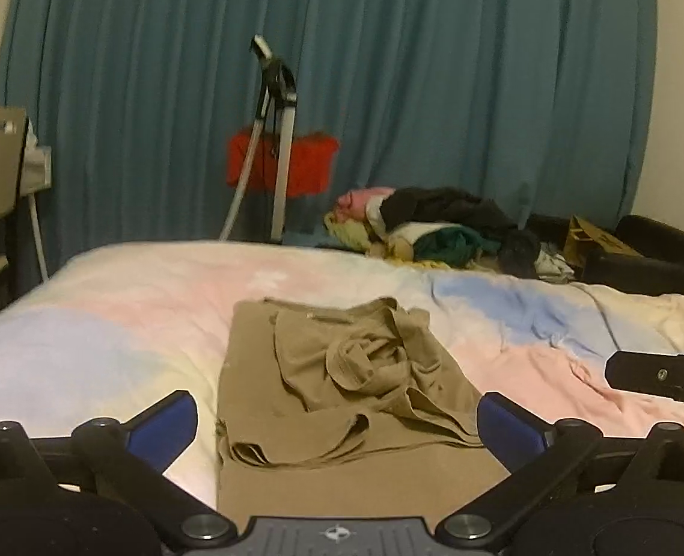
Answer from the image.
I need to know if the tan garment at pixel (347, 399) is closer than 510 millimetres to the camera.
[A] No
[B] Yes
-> [B]
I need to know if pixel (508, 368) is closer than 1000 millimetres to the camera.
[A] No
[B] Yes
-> [B]
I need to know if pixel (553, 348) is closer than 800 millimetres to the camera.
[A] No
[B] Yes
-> [B]
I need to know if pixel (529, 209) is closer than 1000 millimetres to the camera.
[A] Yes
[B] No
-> [B]
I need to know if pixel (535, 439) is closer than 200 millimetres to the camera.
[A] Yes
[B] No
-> [A]
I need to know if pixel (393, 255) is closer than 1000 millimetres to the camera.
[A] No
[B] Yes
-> [A]
